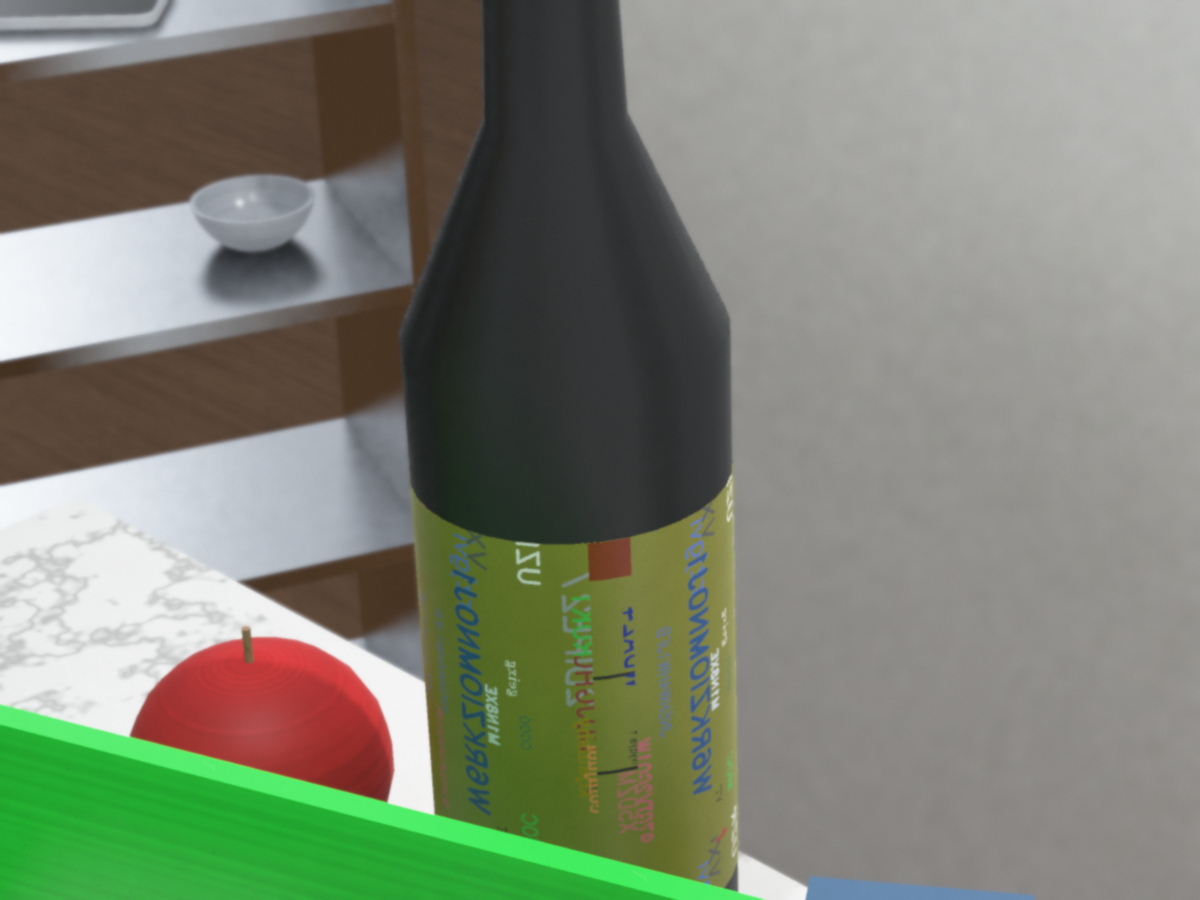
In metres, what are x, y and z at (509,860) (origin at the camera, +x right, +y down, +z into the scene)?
(-0.018, 0.083, 0.564)

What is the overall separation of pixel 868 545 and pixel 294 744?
36.4cm

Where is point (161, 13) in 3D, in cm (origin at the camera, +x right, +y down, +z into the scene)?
(-25.9, -25.8, 164.5)

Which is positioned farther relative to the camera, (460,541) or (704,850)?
(704,850)

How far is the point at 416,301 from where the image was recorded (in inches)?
24.73

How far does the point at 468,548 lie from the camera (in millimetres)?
630

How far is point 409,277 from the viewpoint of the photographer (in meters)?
1.736

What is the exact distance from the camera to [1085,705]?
986 mm

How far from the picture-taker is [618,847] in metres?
0.659

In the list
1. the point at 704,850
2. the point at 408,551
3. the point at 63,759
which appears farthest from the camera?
the point at 408,551

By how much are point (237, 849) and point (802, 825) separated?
0.553m

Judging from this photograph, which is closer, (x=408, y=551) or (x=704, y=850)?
(x=704, y=850)

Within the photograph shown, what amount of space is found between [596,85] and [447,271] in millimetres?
54

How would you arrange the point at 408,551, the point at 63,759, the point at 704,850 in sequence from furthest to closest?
the point at 408,551
the point at 704,850
the point at 63,759

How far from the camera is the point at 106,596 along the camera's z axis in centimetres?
90.8

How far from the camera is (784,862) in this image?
44.90 inches

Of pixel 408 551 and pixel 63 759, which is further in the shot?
pixel 408 551

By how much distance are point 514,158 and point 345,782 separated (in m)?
0.203

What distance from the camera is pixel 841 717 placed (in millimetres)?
1083

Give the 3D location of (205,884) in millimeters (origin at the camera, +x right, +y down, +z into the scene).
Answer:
(-86, 95, 607)

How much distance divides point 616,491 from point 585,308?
4.3 cm

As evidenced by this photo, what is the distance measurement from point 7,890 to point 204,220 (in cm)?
115.9

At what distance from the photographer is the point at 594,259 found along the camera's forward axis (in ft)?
1.979
